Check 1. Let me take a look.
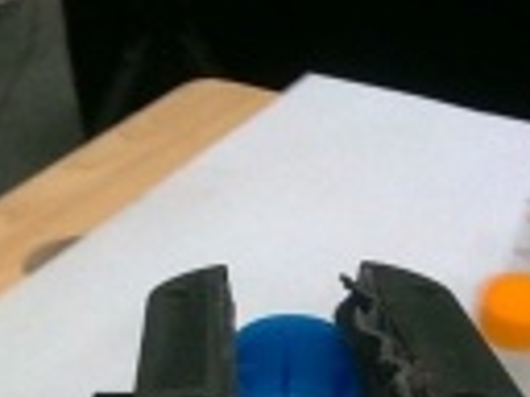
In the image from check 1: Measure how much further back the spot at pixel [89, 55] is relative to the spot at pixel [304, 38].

Depth difference is 0.22 m.

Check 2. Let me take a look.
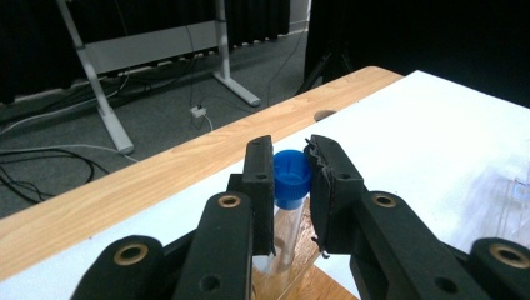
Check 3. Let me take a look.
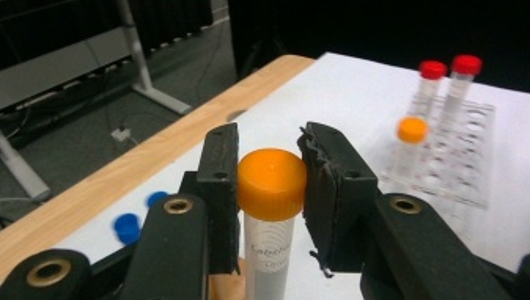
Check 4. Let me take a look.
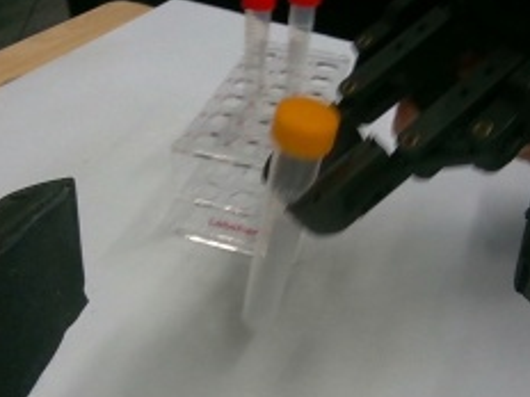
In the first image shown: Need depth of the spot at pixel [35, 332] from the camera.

It's roughly 0.42 m from the lens.

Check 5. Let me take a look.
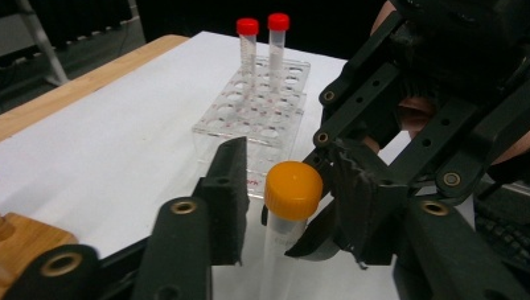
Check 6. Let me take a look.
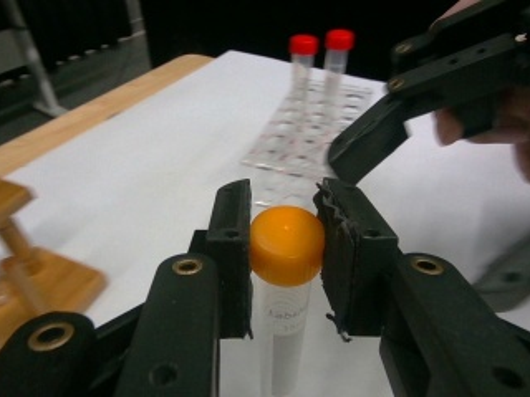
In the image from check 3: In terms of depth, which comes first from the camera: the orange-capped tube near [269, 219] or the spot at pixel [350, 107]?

Looks like the orange-capped tube near [269, 219].

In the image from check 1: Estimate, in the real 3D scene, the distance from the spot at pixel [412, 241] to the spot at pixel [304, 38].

Approximately 0.90 m.

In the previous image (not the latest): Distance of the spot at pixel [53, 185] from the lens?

0.29 m, roughly.

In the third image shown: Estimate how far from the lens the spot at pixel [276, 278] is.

Close to 0.12 m.

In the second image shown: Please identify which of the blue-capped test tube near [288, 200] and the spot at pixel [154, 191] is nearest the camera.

Closer: the blue-capped test tube near [288, 200]

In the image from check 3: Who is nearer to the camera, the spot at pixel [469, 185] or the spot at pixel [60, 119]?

The spot at pixel [469, 185] is the nearer one.

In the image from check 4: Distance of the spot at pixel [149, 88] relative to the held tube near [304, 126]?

They're about 0.35 m apart.

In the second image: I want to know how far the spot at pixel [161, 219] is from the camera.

It's about 0.26 m away.

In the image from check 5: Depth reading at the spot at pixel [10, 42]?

Approximately 1.36 m.

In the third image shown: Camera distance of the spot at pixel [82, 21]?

1.76 m.

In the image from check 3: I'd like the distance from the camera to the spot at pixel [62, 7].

Close to 1.65 m.

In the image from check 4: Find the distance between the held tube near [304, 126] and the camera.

That's 0.16 m.

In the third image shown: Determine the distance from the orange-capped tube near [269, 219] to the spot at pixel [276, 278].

approx 0.04 m

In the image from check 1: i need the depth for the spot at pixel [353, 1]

Roughly 1.24 m from the viewpoint.

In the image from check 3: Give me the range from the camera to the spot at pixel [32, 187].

Its depth is about 1.28 m.

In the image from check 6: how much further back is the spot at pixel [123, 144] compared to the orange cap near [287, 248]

0.32 m farther.

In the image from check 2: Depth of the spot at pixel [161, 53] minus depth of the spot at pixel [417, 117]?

1.09 m behind.

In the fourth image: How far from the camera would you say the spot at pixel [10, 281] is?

It's roughly 0.07 m from the lens.

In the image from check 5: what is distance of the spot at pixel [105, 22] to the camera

That's 2.16 m.

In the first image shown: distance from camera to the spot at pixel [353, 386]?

Approximately 0.09 m.

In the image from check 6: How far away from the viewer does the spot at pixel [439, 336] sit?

Its depth is about 0.05 m.

